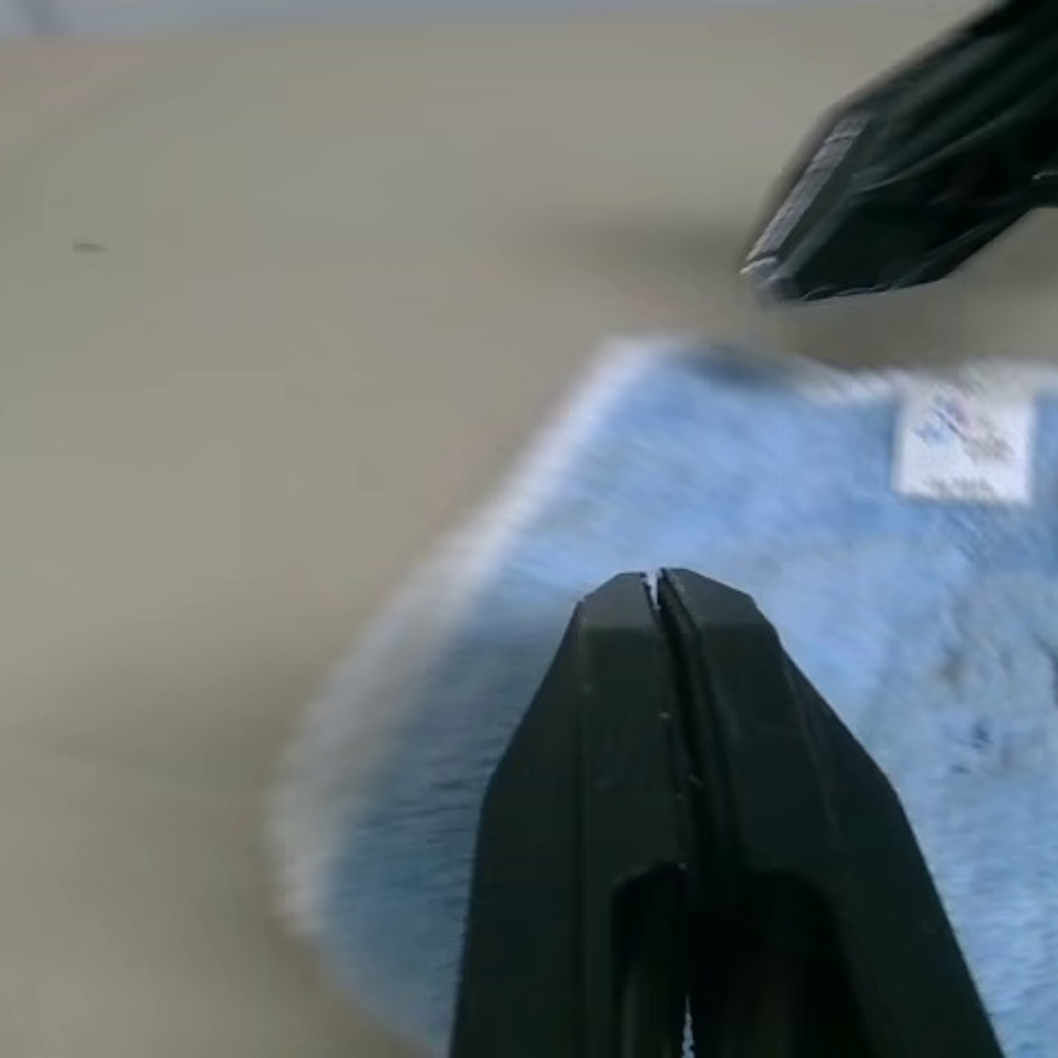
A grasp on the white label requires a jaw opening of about 2.4 centimetres.
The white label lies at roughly 15.8 centimetres from the camera.
